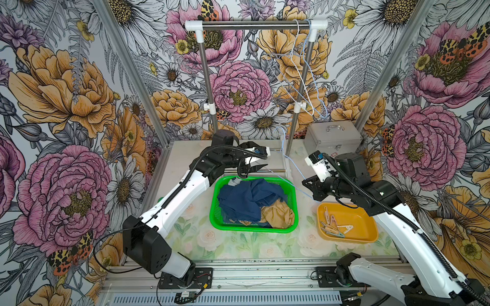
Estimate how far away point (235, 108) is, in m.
1.091
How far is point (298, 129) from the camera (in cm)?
121.8
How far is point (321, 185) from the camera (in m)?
0.597
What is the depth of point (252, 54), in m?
0.880
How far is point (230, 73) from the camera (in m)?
0.942
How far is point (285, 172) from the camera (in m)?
1.048
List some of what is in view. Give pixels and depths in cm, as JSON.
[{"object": "metal clothes rack", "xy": [300, 107], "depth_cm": 81.6}]
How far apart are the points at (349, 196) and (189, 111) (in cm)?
92.6
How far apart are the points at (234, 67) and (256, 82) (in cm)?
12.8
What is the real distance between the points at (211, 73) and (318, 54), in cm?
50.5
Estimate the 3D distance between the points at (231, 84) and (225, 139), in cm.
52.3
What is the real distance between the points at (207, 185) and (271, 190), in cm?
36.9
